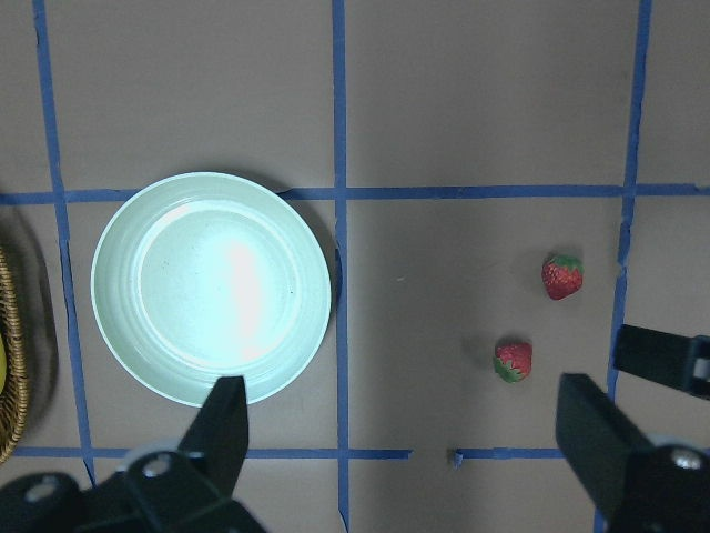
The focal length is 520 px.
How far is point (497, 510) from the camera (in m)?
0.482
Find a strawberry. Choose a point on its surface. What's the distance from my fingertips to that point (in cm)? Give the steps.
Where the fingertips would meet: pixel (401, 390), depth ≈ 15.9 cm
Strawberry: pixel (563, 272), depth ≈ 41.0 cm
Forward = object depth − fingertip depth = 41.0 − 15.9 = 25.1 cm
Right of the fingertips ≈ 14.6 cm
Down from the fingertips ≈ -3.2 cm
Total distance = √(forward² + right² + down²) = √(25.1² + 14.6² + (-3.2)²) = 29.2 cm
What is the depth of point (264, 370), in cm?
44.7
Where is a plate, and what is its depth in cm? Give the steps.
Position in the image: (211, 282)
Opposite edges: (91, 295), (328, 281)
Apparent size = √((328 − 91)² + (295 − 281)²) = 237 px
Real size ≈ 19.4 cm
Distance = focal length × real size ÷ apparent size = 520 × 19.4 ÷ 237 = 42.6 cm
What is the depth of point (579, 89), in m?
0.410
